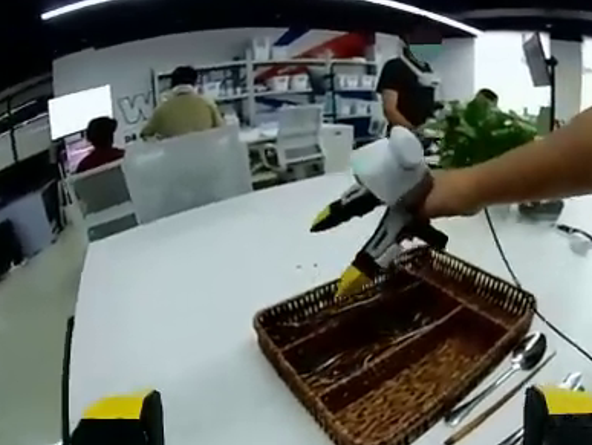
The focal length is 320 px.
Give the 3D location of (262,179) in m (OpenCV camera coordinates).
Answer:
(-0.324, -0.412, 3.090)

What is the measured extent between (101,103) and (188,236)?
93.65 inches

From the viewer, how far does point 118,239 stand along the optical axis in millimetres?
914

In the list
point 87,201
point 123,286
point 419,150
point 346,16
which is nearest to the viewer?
point 419,150

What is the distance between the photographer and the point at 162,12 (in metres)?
3.84

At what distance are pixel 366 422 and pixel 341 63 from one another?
5.86 meters

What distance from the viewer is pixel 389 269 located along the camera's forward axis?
521 mm

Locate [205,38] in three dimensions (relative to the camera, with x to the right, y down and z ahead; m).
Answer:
(-1.539, -3.016, 4.569)

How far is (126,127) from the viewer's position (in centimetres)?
452.1

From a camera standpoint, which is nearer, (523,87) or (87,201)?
(87,201)

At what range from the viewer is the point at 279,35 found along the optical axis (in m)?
4.92

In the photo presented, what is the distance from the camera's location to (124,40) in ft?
13.47

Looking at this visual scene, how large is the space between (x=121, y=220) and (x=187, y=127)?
804 millimetres

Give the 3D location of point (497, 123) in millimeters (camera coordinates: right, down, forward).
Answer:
(503, -270, 686)

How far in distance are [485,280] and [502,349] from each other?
6.06 inches

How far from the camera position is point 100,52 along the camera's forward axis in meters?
3.92

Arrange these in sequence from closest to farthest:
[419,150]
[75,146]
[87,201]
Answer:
[419,150] → [87,201] → [75,146]

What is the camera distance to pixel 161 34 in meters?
4.27

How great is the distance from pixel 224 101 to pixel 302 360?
5.28 meters

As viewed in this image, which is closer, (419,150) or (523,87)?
(419,150)

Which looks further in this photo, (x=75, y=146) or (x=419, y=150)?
(x=75, y=146)

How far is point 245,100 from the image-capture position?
504.3 centimetres

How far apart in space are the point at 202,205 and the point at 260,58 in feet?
14.59
